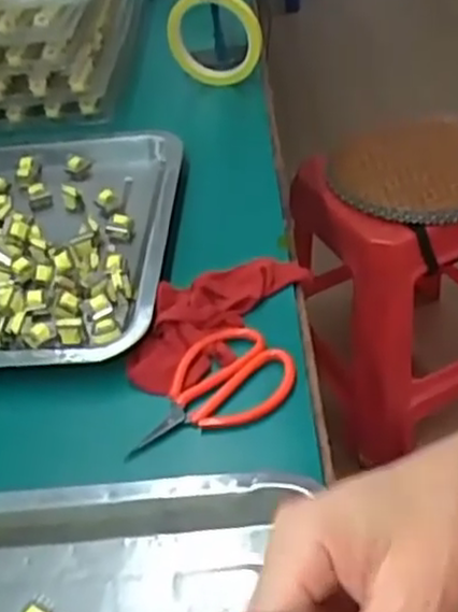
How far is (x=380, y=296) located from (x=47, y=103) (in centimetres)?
55.4

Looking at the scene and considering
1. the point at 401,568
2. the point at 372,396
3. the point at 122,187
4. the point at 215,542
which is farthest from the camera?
the point at 372,396

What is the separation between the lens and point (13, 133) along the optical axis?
763 millimetres

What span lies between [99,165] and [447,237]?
0.559 m

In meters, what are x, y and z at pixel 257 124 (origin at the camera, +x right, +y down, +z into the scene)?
(0.032, -0.203, 0.837)

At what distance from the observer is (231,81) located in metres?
0.784

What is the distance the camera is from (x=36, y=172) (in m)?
0.694

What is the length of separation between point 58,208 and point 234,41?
12.18 inches

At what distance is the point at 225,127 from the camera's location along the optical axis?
0.832 meters

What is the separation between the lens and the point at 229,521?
40.8 centimetres

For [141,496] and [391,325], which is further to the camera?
[391,325]

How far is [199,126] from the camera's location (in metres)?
0.826

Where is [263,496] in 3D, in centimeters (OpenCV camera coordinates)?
(1.9, 9.9, 40.7)

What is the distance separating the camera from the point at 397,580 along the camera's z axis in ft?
0.842

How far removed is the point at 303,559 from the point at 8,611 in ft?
0.659

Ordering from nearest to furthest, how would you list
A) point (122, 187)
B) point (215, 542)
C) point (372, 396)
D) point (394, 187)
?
point (215, 542) < point (122, 187) < point (394, 187) < point (372, 396)

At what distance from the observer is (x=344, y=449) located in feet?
4.205

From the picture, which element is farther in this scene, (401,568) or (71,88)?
(71,88)

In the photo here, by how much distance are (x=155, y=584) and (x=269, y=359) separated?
15.9cm

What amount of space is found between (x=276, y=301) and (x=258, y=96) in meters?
0.355

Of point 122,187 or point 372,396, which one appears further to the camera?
point 372,396

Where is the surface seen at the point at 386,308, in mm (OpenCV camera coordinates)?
(229, 2, 1105)

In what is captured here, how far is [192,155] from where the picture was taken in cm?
85.3
